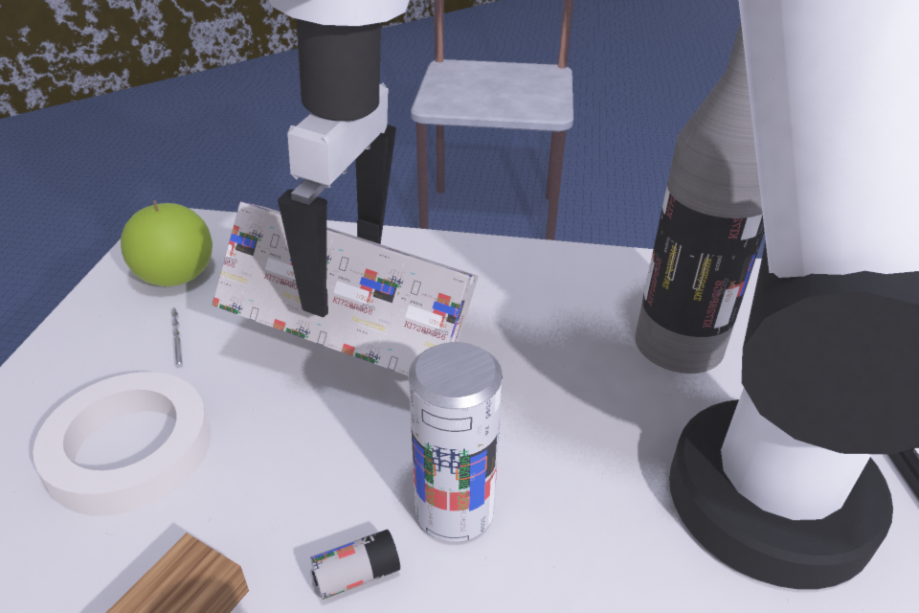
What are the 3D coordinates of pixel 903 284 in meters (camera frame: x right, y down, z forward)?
(0.202, -0.010, 0.326)

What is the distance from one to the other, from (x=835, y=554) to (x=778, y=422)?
107 millimetres

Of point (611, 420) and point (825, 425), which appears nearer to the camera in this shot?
point (825, 425)

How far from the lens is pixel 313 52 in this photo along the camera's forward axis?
1.319 ft

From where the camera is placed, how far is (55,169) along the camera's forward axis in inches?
103.16

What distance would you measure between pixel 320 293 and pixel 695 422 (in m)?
0.277

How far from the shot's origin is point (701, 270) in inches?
20.84

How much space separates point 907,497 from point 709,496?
0.519 feet

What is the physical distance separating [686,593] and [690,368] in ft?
0.656

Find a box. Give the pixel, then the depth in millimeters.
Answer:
(363,292), 530 millimeters

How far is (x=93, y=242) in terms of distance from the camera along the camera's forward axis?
2.249m

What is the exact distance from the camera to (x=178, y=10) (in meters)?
3.175

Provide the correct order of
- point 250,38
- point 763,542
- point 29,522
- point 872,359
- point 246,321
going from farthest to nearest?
point 250,38 > point 246,321 > point 29,522 > point 763,542 > point 872,359

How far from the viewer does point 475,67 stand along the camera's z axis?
2.185m

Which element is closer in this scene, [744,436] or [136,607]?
[136,607]

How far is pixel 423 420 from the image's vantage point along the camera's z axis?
15.77 inches

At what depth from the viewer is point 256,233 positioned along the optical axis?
54.7 cm

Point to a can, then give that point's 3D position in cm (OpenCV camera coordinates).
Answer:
(455, 439), at (-0.2, 7.4, 40.0)

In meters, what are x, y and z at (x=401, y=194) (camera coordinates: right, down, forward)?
(-0.201, -0.388, 2.493)
